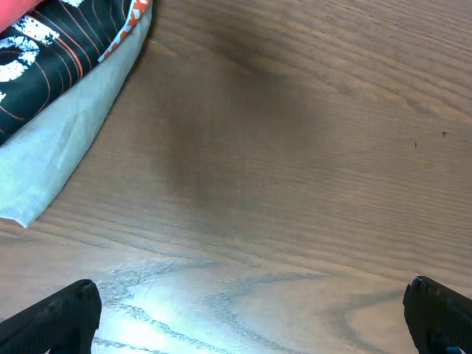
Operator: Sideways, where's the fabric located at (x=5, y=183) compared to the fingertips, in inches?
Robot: left by 7.2 inches
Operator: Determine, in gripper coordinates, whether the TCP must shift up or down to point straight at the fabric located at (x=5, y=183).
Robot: down
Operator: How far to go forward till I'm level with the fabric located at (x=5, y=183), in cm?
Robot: 14.2 centimeters
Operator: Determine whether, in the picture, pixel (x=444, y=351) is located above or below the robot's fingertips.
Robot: below
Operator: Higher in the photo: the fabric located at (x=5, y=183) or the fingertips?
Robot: the fabric located at (x=5, y=183)
